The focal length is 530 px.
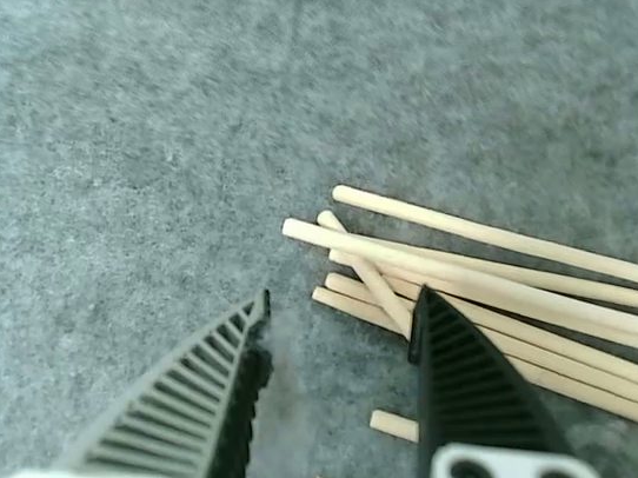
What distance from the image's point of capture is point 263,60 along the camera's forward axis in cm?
16.5

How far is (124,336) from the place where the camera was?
159mm

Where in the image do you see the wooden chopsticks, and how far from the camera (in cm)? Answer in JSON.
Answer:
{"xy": [484, 264], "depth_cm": 15.2}

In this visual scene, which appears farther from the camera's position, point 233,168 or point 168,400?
point 233,168

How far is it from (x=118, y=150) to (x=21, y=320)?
5.8 centimetres

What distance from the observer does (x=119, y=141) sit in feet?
0.536

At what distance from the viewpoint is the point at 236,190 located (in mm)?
162

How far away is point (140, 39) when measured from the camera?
16.6cm

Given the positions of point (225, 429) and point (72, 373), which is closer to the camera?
point (225, 429)

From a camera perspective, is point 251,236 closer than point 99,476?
No

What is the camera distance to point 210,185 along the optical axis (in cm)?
16.2

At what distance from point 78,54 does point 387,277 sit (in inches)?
4.59

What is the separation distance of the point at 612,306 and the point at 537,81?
7.0 cm

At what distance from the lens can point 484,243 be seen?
0.157 meters

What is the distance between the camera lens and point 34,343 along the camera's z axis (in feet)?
0.522

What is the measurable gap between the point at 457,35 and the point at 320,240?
0.077 meters

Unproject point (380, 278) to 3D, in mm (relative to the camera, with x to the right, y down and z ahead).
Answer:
(17, 11, 150)

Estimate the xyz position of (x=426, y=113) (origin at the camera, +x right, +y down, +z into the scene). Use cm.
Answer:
(3.3, -3.8, 16.4)
